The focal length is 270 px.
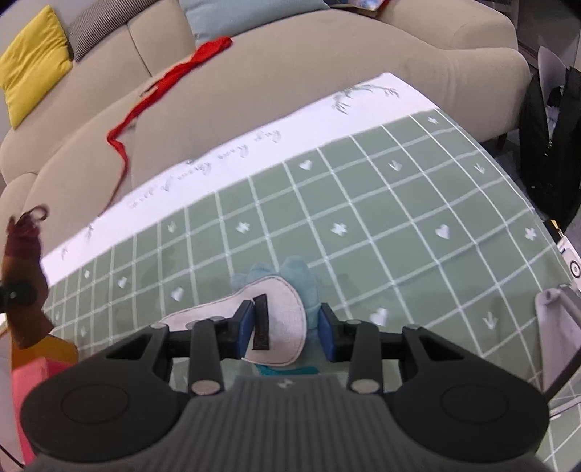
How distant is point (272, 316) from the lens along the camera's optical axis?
0.137 m

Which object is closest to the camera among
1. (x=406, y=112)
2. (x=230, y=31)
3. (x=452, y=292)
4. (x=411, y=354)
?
(x=411, y=354)

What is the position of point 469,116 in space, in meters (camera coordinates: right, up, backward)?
(0.428, 0.301, -0.475)

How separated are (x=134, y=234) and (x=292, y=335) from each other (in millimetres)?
316

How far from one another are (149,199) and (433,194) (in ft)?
1.268

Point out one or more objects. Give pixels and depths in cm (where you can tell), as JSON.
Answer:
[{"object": "yellow cushion", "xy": [31, 62]}, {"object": "red ribbon", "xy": [163, 82], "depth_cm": 52.7}, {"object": "blue soft toy", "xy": [290, 291]}, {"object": "beige sofa", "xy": [290, 72], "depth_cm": 45.7}]

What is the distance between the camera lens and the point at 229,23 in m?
0.600

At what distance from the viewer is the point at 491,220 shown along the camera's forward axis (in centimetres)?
22.9

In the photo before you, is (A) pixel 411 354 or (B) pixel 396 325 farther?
(B) pixel 396 325

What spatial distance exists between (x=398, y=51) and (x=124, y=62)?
0.909 metres

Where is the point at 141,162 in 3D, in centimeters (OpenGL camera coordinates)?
(-28.2, 16.1, -46.0)

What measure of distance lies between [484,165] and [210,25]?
813 mm

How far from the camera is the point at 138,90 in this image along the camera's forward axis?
2.203ft

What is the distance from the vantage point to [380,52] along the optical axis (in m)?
0.449

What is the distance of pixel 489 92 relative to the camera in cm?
43.5

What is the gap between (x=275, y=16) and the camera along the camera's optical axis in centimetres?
61.6

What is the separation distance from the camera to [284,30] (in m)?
0.576

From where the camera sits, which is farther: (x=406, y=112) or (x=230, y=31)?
(x=230, y=31)
